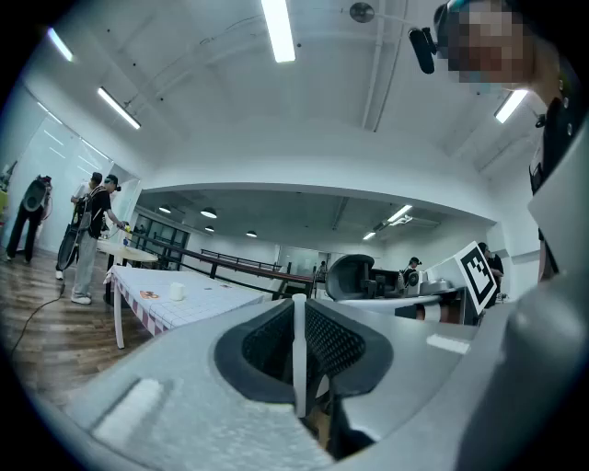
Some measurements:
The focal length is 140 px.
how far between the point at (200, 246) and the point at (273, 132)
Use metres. 6.538 metres
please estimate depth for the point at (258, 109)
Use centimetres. 214.1 centimetres
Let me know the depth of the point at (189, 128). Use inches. 94.1 inches
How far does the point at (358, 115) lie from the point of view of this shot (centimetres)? 183.4 centimetres
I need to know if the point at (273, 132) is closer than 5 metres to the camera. yes
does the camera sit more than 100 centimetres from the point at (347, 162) yes
